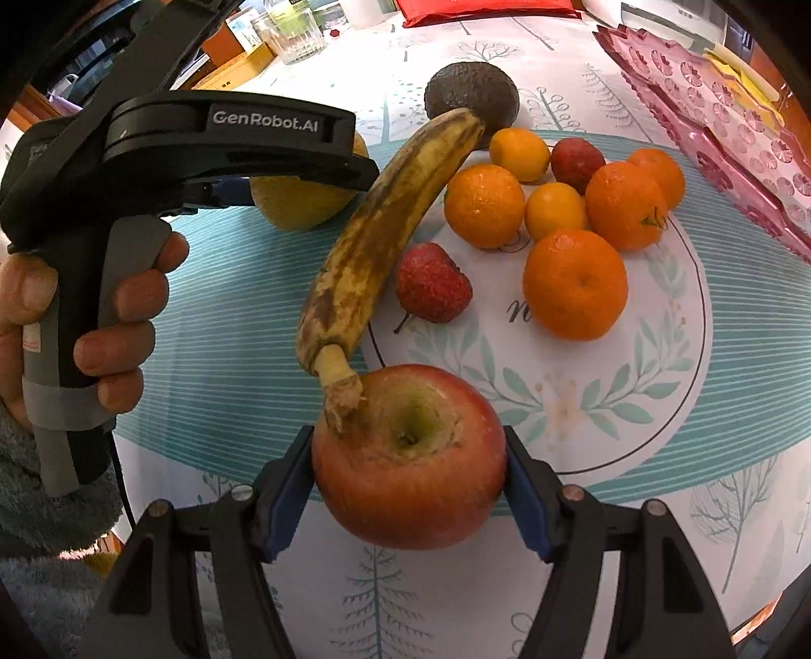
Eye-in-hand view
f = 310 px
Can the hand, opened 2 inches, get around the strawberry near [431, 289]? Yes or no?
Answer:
yes
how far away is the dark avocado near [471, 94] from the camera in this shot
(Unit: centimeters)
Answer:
11.7 centimeters
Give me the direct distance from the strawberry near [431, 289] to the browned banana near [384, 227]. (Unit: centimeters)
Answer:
3.2 centimeters
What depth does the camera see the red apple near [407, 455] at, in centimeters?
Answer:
8.1 centimeters
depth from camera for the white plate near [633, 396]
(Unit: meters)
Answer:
0.113 meters
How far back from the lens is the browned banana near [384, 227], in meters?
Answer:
0.121 meters
